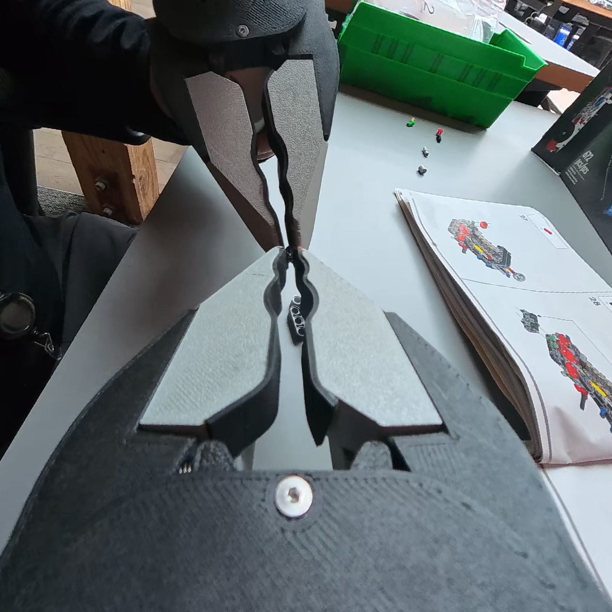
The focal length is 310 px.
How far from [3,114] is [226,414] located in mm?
418

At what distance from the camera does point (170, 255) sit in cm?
21.9

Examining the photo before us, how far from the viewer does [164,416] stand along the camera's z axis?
0.218 feet

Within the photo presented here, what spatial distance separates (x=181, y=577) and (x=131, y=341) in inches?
6.33

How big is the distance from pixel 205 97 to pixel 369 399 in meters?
0.151

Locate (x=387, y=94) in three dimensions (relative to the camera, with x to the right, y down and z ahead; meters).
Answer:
(0.132, -0.350, 0.490)

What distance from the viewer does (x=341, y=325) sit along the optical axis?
0.300 ft

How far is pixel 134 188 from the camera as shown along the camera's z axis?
0.956 meters

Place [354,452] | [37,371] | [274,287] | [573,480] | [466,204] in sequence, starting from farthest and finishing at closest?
[466,204]
[37,371]
[573,480]
[274,287]
[354,452]

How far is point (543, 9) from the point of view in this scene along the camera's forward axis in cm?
237.4

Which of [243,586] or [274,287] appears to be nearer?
[243,586]

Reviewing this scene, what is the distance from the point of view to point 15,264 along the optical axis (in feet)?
0.705

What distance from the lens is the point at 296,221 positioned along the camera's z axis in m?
0.148

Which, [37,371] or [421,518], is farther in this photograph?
[37,371]

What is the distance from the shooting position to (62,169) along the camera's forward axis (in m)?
1.134

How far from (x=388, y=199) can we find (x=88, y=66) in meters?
0.301

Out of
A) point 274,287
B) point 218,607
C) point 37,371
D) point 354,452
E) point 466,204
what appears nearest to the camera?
point 218,607

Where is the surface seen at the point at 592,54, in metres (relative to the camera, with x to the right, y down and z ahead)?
(2.271, -2.023, 2.436)

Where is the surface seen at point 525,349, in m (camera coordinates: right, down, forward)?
(0.147, 0.028, 0.222)

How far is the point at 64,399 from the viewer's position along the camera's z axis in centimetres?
15.5

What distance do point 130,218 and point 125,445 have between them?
1.209 m

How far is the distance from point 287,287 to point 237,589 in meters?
0.193

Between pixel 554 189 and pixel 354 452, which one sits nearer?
pixel 354 452
